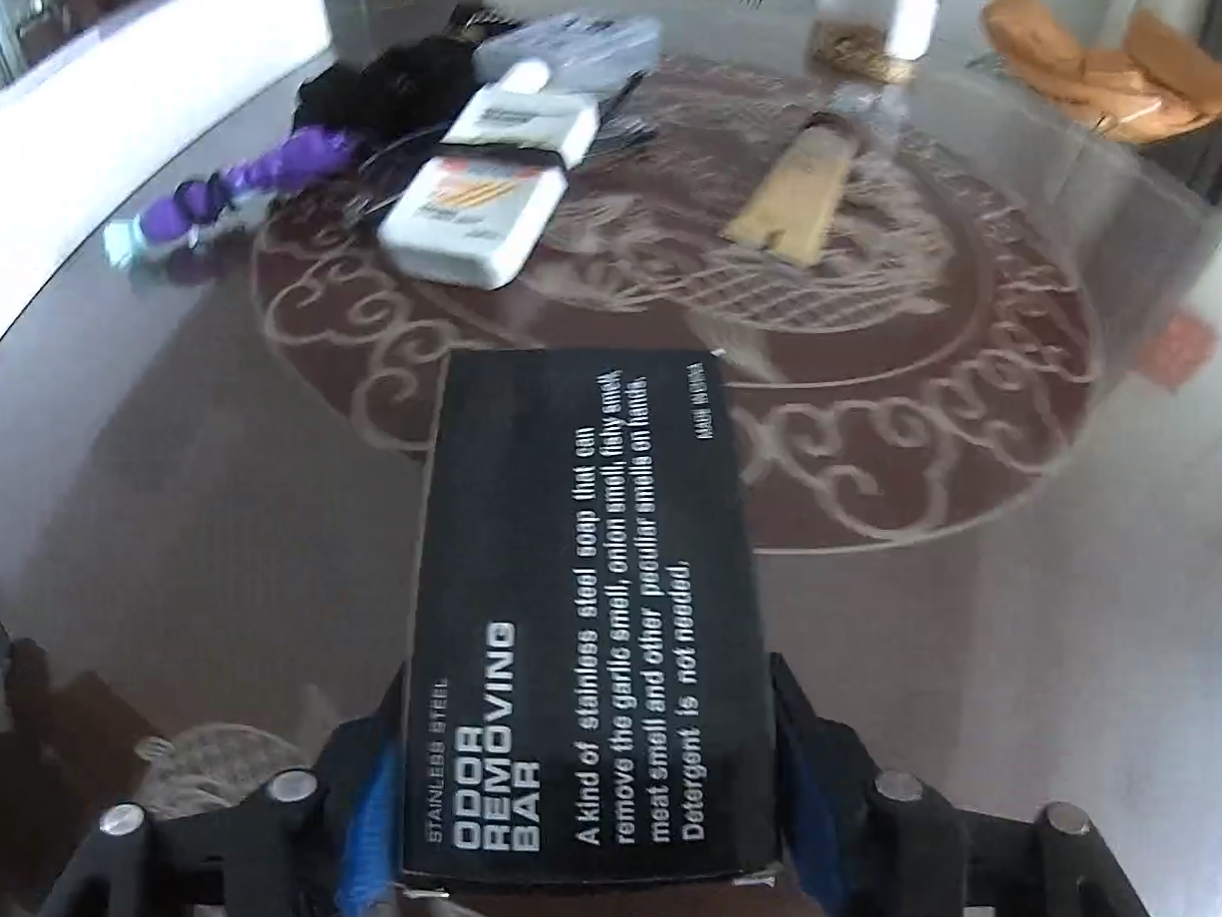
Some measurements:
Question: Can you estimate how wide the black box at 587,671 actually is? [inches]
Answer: 2.2 inches

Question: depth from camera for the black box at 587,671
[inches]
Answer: 3.7 inches

